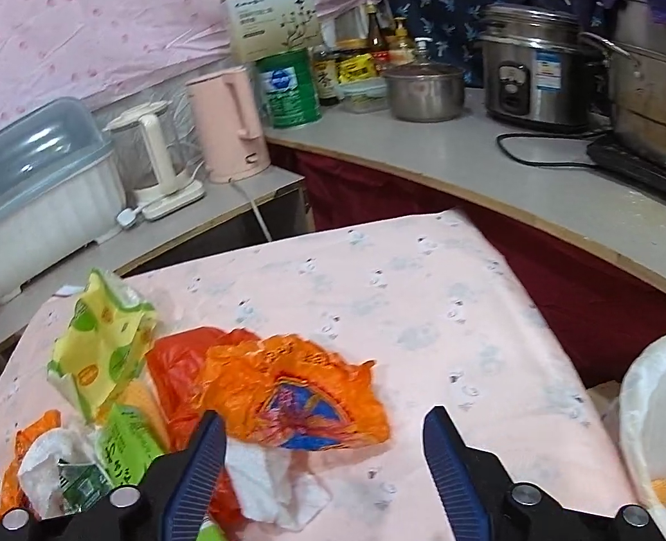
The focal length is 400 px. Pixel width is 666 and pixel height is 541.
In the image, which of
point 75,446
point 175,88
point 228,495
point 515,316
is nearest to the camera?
point 228,495

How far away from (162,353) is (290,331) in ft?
0.434

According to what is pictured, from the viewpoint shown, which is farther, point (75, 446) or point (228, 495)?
point (75, 446)

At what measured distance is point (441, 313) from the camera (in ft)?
1.211

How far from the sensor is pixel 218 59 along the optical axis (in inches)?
36.49

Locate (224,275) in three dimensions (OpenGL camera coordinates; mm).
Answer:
(-136, -5, -489)

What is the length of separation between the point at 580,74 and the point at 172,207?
0.861 metres

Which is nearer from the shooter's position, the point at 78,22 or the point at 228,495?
the point at 228,495

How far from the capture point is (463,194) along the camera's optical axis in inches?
20.55

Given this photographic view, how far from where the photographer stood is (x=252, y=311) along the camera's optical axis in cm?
42.1

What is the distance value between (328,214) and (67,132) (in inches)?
24.42

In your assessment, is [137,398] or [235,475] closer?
[235,475]

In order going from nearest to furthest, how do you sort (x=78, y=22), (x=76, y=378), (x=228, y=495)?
(x=228, y=495) → (x=76, y=378) → (x=78, y=22)

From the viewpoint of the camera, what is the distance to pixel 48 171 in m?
0.600

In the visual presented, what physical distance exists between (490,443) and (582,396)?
0.091 m

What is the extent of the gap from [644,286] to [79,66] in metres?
1.118

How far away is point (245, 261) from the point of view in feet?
1.659

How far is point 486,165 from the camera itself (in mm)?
573

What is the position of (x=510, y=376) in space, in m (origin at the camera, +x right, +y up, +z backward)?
(0.146, -0.083, -0.295)

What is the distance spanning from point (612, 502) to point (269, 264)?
1.433ft

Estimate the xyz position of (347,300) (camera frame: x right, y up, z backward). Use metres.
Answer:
(0.015, -0.030, -0.408)

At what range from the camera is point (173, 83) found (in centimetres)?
87.9

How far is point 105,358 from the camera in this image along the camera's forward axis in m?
0.329
